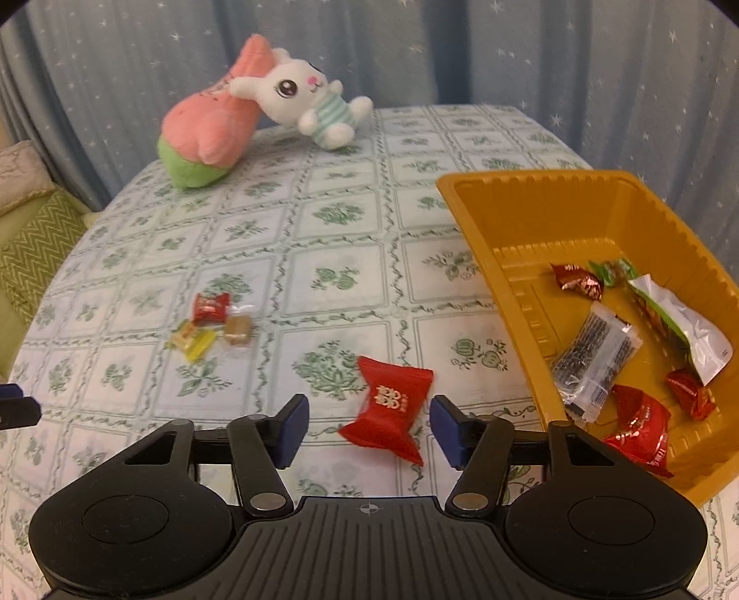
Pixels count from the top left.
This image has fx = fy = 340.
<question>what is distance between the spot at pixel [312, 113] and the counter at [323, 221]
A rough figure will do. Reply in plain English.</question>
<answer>They're about 8 inches apart.</answer>
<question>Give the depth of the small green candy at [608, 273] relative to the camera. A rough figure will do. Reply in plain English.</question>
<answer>It's 9 inches away.</answer>
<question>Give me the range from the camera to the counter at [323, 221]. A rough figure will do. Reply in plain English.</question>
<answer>Depth: 13 inches.</answer>
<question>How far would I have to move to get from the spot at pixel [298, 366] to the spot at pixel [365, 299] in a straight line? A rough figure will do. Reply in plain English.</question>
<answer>~3 inches</answer>
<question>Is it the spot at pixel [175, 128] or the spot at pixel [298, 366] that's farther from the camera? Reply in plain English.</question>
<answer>It's the spot at pixel [175, 128].</answer>
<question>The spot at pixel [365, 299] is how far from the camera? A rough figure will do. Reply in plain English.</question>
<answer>It's about 10 inches away.</answer>
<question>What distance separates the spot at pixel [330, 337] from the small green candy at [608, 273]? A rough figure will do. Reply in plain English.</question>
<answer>Looks like 9 inches.</answer>
